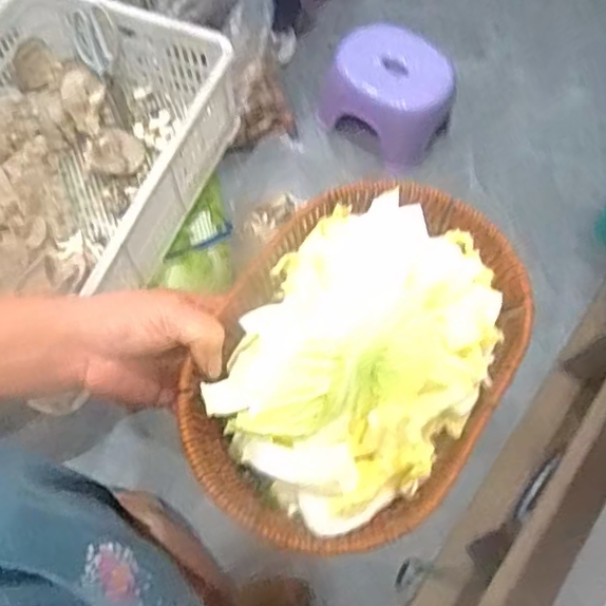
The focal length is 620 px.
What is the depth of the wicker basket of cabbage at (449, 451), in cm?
36.5
